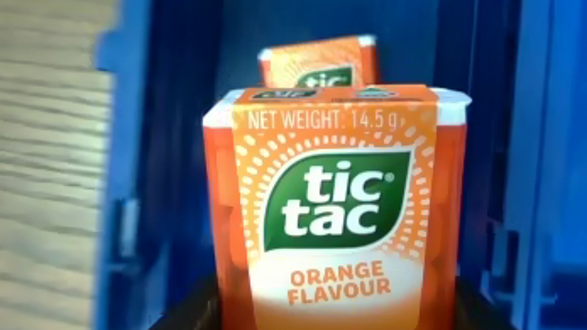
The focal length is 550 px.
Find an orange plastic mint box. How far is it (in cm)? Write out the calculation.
Pixel: (332, 158)
Edge pixels: (215, 247), (455, 247)
Apparent span = 455 - 215 = 240 px
Physical span ≈ 3.6 cm
Distance = focal length × physical span / apparent span = 550 × 3.6 / 240 = 8.2 cm
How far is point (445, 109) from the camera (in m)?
0.078
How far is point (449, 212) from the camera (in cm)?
8.0
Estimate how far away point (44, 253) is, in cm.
20.7
